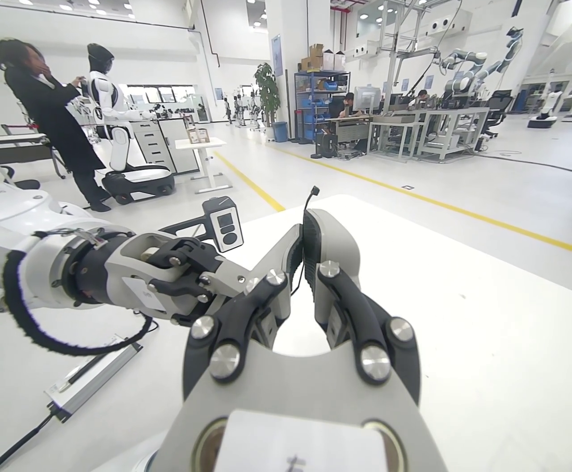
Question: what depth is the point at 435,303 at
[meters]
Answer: About 0.366 meters

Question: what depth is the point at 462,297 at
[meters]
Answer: About 0.374 meters

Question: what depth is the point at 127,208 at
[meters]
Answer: About 2.442 meters

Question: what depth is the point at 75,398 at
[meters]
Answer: About 0.772 meters

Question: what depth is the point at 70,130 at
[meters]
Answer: About 2.034 meters

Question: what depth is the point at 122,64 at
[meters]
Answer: About 4.940 meters

